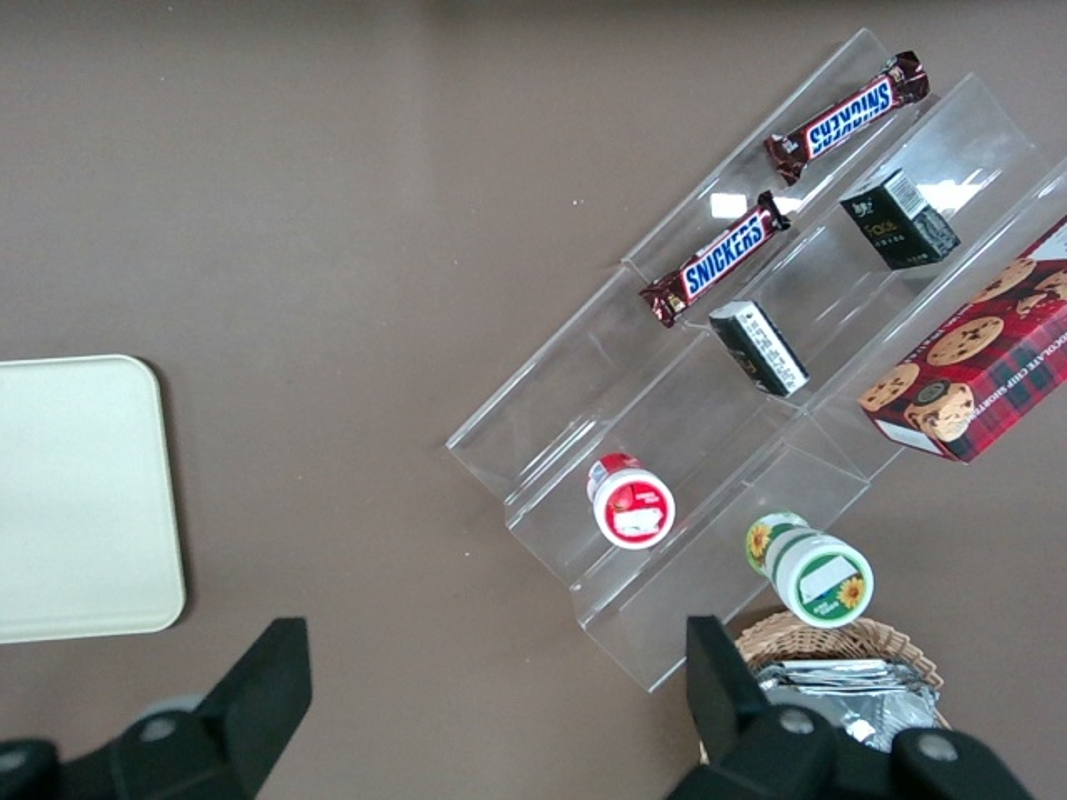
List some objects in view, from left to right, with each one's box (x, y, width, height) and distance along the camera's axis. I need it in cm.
- clear plastic tiered organizer: [447, 30, 602, 660]; 61.5 cm
- white red-lidded container: [587, 453, 88, 97]; 40.0 cm
- brown wrapped chocolate bar: [640, 192, 150, 135]; 51.1 cm
- small black box: [709, 300, 100, 97]; 44.7 cm
- wicker basket: [735, 612, 209, 78]; 61.1 cm
- white green-labeled container: [745, 512, 129, 116]; 38.9 cm
- small black box: [840, 170, 120, 100]; 46.4 cm

